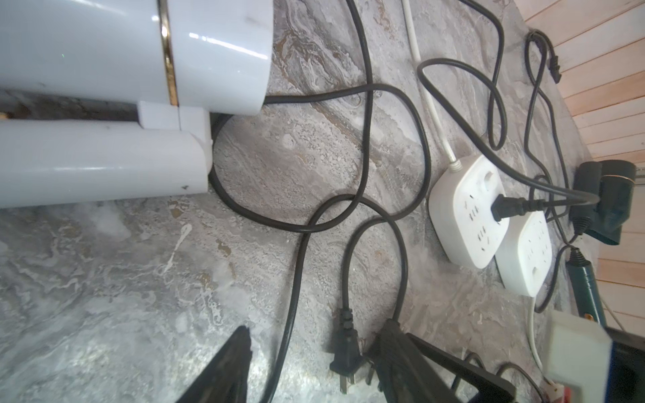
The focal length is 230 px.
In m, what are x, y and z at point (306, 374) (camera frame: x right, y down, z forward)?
(-0.008, 0.116, 0.167)

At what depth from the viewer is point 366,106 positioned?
19.8cm

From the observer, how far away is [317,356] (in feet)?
0.564

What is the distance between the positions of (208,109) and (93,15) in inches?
1.85

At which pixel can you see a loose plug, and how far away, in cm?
[345, 363], 16.0 cm

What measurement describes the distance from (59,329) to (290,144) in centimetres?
15.2

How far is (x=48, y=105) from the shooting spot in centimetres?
10.5

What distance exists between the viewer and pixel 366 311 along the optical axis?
0.195 m

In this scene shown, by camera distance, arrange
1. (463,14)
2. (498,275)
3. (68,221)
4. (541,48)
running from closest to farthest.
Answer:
1. (68,221)
2. (463,14)
3. (498,275)
4. (541,48)

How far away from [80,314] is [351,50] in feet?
0.785

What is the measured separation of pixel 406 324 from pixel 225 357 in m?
0.197

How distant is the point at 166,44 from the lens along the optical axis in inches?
3.12

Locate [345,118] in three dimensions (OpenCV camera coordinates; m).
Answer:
(0.024, -0.068, 0.187)

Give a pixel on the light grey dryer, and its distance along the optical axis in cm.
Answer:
[87, 52], 7.2 cm

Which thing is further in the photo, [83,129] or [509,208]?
[509,208]

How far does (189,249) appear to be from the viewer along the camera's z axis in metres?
0.132

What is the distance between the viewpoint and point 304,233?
0.166 metres

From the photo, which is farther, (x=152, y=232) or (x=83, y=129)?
(x=152, y=232)

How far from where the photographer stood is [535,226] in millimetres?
297
